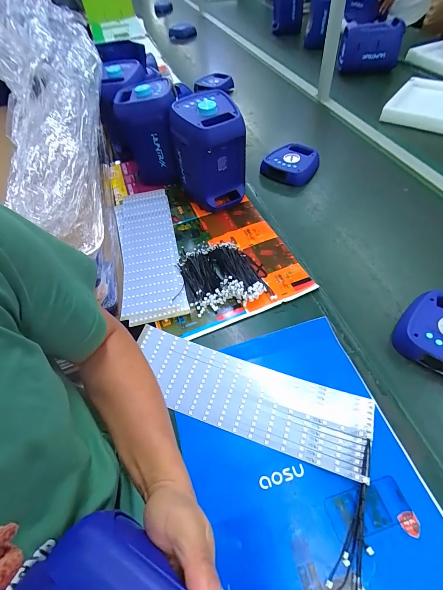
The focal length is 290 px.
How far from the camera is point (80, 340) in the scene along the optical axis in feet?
0.953

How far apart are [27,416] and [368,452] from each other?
1.534 feet

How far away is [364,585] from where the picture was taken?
0.372m

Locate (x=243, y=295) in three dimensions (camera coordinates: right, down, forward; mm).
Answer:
(48, 1, 625)

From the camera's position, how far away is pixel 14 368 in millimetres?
199

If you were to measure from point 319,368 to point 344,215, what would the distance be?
469 mm

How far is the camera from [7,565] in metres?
0.200

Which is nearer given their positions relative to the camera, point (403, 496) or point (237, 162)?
point (403, 496)

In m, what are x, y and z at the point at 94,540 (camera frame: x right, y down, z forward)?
(-0.091, 0.176, 0.207)

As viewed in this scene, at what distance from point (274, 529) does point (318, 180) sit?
2.697ft

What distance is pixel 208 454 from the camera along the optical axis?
48.2cm

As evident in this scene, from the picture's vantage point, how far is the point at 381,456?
0.450m

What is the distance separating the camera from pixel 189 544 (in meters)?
0.197

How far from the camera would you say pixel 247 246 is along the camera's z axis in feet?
2.429

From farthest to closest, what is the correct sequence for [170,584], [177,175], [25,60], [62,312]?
[177,175], [25,60], [62,312], [170,584]

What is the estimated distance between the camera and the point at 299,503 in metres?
0.431

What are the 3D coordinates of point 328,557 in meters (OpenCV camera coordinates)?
(0.145, 0.354, 0.391)

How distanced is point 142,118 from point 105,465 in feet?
2.480

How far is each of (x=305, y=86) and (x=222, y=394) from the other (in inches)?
43.73

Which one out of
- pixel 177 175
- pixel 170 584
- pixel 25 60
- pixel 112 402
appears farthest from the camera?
pixel 177 175

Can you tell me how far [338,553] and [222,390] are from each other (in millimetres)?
276

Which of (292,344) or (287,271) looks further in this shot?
(287,271)
